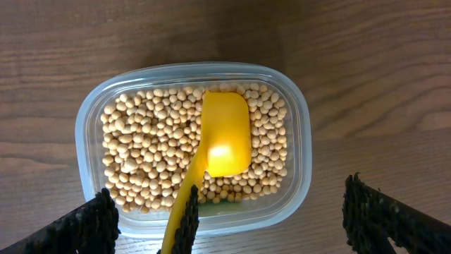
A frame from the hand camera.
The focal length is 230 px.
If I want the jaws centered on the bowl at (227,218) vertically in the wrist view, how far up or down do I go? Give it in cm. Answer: Down 6.1 cm.
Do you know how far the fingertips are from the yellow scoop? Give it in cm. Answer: About 6.0 cm.
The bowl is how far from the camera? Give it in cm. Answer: About 16.9 cm.
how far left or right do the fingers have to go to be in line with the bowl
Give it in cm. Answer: Right 0.3 cm.
